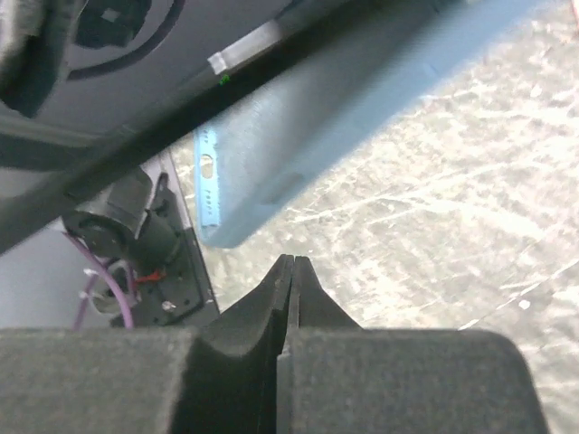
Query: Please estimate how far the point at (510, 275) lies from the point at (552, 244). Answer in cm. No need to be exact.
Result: The distance is about 5 cm.
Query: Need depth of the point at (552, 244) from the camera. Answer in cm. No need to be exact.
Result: It's 34 cm away.
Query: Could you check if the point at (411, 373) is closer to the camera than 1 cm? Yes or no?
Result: No.
